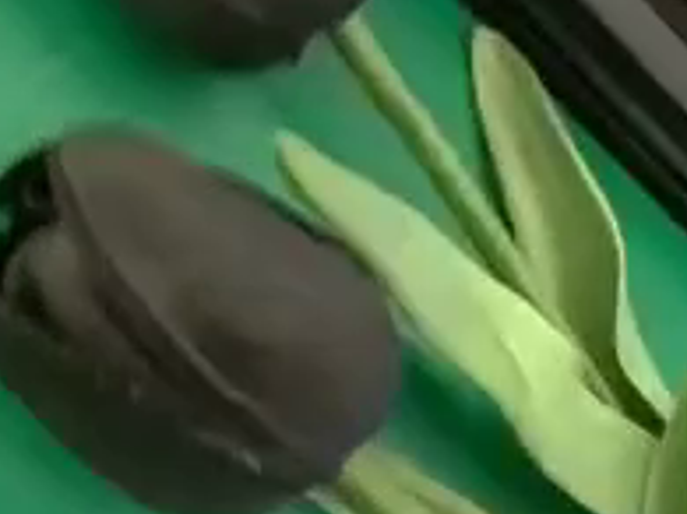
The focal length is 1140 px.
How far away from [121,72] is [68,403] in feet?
0.159

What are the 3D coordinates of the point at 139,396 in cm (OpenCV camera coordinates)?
(-2.0, 1.4, 11.0)

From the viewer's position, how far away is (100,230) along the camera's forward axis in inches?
4.34

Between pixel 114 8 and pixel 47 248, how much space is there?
0.045 meters

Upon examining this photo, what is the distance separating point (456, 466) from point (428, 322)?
0.026m

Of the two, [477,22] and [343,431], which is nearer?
[343,431]

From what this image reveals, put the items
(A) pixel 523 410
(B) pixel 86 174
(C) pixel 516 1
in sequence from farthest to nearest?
(C) pixel 516 1, (A) pixel 523 410, (B) pixel 86 174

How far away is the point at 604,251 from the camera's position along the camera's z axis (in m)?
0.165

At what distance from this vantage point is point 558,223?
16.6 centimetres

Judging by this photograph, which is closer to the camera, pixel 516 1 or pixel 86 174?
pixel 86 174

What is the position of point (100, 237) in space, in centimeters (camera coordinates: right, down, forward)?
(-2.3, -0.2, 11.0)

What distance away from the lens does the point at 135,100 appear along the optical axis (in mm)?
145

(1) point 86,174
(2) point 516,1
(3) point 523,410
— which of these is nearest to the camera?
(1) point 86,174

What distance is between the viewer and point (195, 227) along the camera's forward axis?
11.5 cm

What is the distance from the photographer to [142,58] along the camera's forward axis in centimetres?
14.7

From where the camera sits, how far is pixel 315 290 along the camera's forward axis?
0.384 feet

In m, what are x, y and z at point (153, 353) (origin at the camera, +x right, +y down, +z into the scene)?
(-0.018, 0.009, 0.109)

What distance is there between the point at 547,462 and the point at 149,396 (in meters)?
0.060

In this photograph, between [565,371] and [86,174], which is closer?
[86,174]

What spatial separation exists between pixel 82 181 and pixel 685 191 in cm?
10.1

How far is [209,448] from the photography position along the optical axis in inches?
4.42

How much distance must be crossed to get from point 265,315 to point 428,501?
0.050 meters

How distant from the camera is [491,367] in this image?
14.5cm
